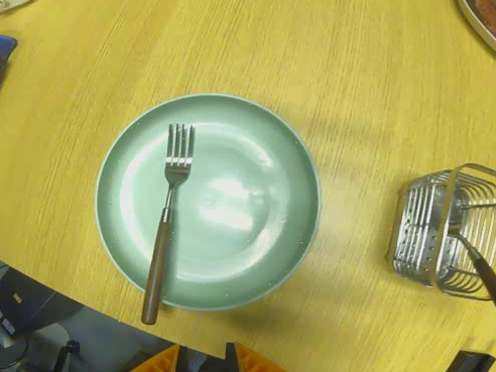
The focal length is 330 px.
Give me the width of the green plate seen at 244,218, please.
I'd estimate 8.4 inches.

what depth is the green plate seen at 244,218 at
Close to 12.3 inches.

